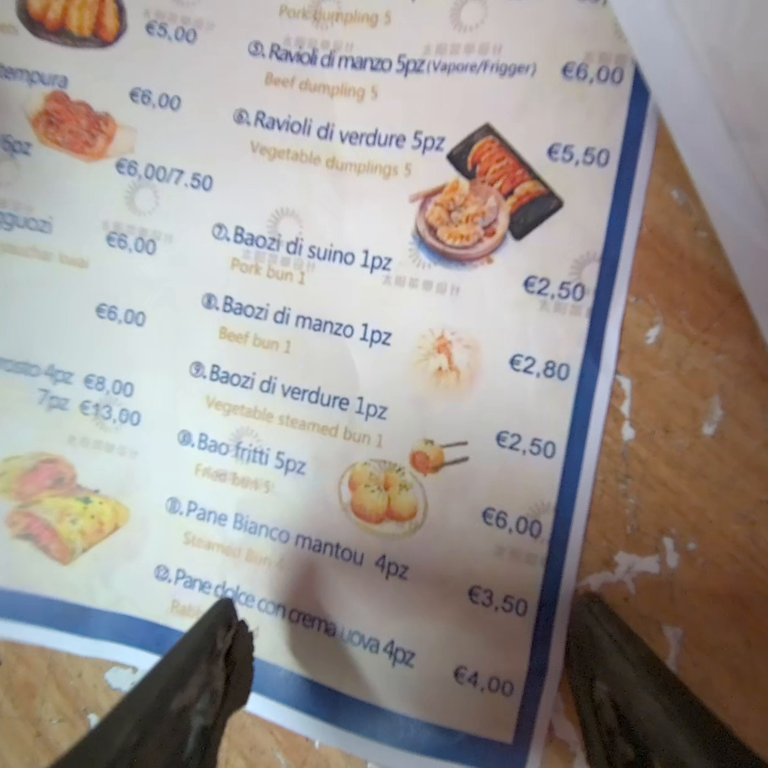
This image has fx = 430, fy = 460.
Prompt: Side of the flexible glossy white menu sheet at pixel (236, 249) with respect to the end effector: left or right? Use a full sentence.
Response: The flexible glossy white menu sheet is positioned to the gripper's left.

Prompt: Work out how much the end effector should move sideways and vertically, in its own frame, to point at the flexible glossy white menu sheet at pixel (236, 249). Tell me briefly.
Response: Move 4.6 cm left and 6.5 cm up.

